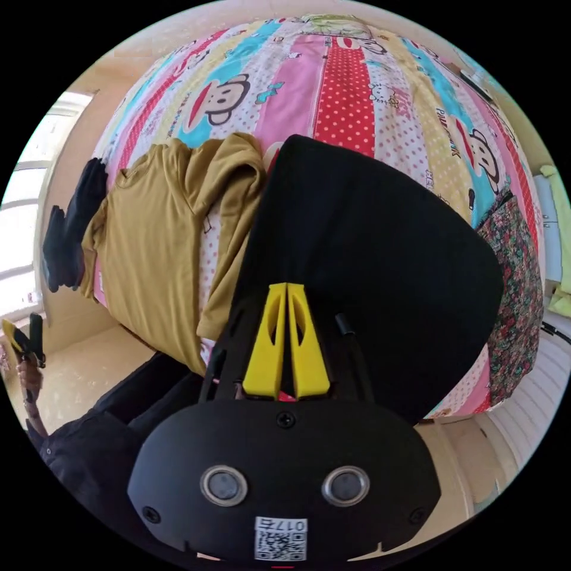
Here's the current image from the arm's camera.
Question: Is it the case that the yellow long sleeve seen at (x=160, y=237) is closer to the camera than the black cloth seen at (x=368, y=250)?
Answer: No

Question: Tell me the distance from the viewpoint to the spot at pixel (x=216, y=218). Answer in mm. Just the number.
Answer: 279

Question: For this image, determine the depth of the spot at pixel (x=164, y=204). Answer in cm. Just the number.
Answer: 26.4

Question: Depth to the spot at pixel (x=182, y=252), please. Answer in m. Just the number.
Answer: 0.291

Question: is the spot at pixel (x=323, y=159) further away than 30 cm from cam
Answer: No

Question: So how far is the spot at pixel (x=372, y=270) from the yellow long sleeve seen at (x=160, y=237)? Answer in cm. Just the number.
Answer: 38.6

